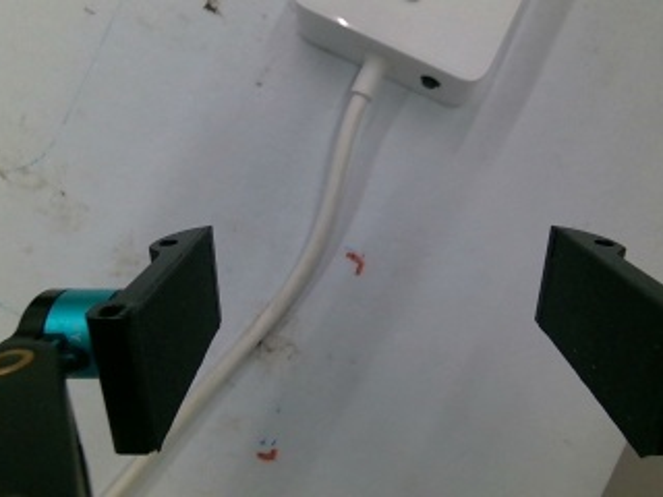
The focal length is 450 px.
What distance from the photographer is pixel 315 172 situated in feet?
0.676

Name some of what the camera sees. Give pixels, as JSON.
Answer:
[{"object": "cord", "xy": [315, 237]}]

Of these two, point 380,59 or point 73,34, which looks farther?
point 73,34

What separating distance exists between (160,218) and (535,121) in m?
0.177

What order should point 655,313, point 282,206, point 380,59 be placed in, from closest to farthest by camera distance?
point 655,313
point 380,59
point 282,206

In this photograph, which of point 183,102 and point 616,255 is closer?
point 616,255

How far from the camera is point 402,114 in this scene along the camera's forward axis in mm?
204

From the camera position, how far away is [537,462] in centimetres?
20.1

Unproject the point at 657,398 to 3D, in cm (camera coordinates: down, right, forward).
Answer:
(2.4, 5.3, 7.1)

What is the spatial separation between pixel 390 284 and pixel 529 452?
99 mm

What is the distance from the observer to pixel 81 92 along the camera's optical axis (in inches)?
8.32

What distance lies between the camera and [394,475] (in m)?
0.203

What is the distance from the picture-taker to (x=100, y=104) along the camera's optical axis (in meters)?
0.211

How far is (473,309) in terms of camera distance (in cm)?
20.2

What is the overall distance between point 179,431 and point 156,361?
15.0 cm

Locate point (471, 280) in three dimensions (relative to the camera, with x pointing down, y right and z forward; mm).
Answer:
(15, 63, 203)

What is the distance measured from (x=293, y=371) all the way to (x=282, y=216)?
71 millimetres

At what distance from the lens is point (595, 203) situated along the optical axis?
0.658 ft
